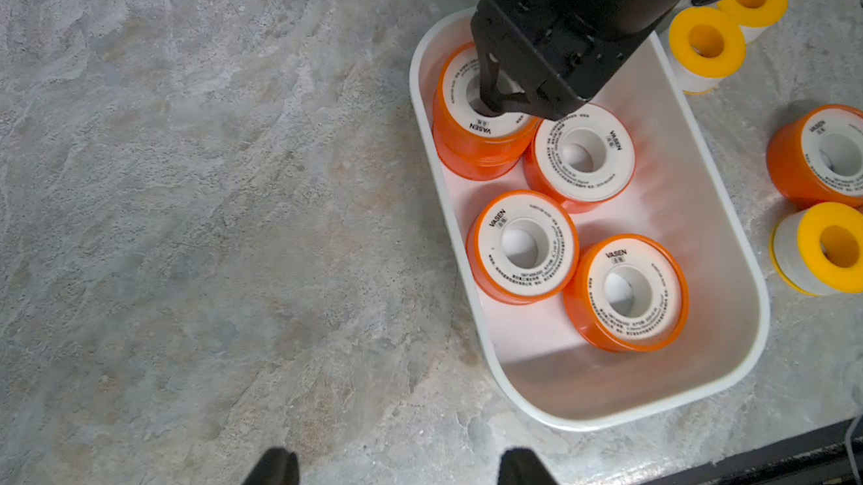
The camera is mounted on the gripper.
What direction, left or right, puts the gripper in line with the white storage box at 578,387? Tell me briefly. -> Should be right.
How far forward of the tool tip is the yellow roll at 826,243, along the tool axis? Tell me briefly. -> Approximately 205 mm.
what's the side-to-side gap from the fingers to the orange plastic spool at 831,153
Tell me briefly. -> 322 mm to the right or so.
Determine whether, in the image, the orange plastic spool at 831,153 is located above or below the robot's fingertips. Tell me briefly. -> The orange plastic spool at 831,153 appears above the robot's fingertips in the image.
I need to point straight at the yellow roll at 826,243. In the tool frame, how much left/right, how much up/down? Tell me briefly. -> You'd move 301 mm to the right and 68 mm down.
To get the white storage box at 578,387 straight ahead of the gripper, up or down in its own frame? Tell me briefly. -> The gripper should go down.
